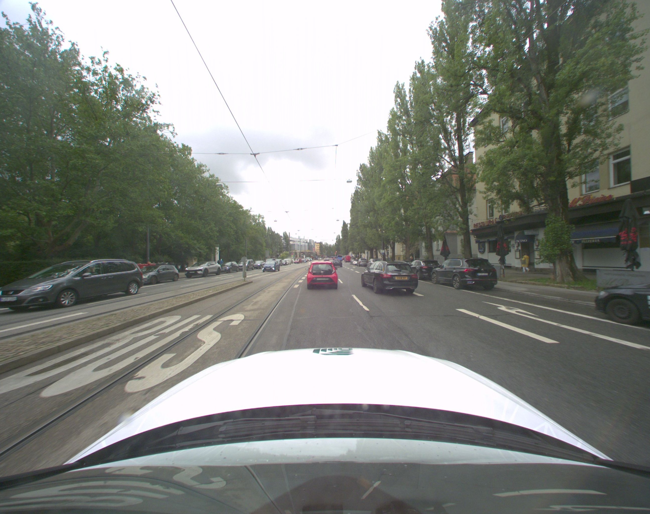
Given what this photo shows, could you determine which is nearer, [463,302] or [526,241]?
[463,302]

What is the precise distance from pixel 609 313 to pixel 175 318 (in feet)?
36.4

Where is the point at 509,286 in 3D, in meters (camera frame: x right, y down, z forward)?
(9.55, 1.61, 12.89)

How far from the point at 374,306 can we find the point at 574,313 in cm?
571

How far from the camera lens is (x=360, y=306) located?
311 inches

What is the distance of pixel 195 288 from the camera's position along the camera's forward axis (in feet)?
45.8

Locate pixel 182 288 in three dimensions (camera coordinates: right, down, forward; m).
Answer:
(-8.28, 1.85, 13.69)

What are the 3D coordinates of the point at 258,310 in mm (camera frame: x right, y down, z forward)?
(-2125, 1633, 7296)

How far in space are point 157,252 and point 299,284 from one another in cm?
3581

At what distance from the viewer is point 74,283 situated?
907 centimetres

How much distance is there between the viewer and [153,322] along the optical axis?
617cm

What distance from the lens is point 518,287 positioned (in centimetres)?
1225

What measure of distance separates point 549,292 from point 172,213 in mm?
39579

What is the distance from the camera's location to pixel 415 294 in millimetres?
10452

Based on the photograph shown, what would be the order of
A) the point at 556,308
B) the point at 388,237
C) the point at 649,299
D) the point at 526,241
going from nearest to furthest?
the point at 649,299 < the point at 556,308 < the point at 526,241 < the point at 388,237

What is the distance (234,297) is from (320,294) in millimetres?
3887

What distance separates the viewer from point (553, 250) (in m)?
12.8

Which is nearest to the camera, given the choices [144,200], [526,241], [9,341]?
[9,341]

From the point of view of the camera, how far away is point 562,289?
434 inches

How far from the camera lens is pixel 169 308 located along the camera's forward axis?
290 inches

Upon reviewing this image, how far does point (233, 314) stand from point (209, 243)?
3879 cm

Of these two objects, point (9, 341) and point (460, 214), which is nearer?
point (9, 341)

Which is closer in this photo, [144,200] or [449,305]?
[449,305]
